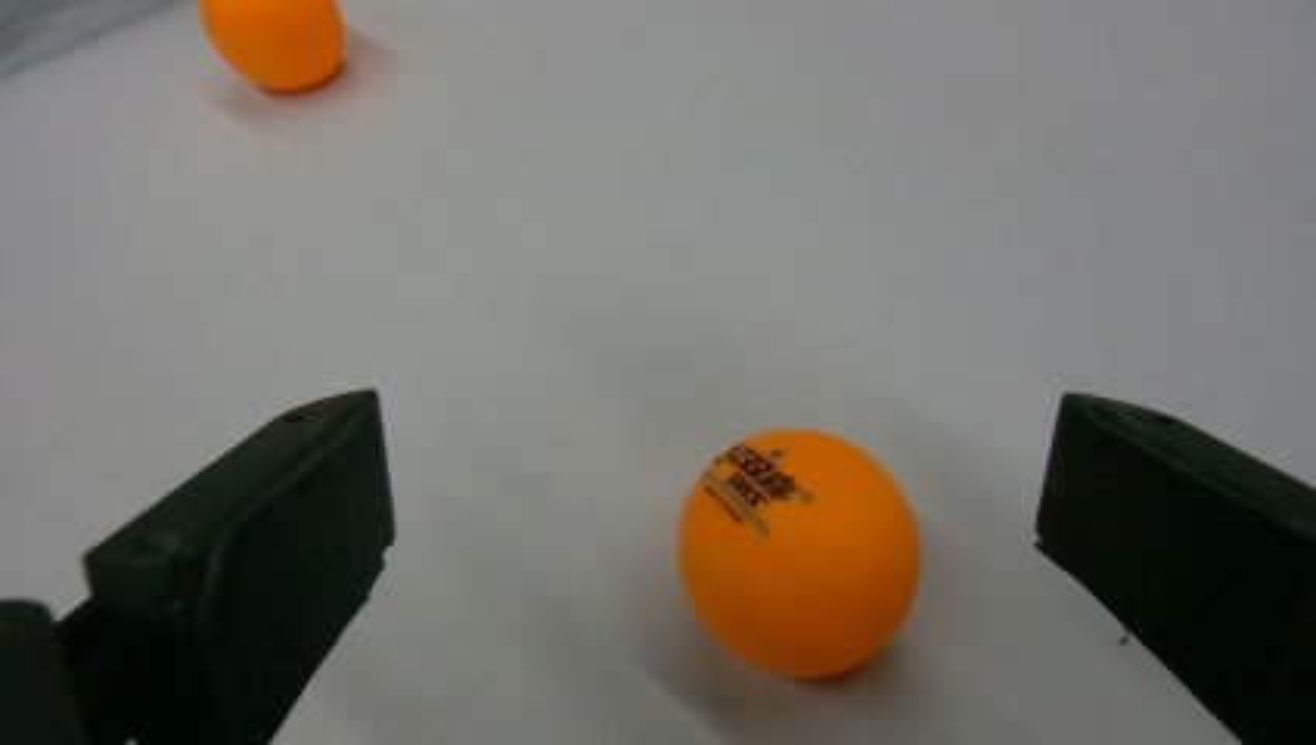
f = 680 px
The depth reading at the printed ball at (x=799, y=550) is 10 centimeters.
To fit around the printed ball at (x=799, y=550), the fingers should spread 4 centimeters.
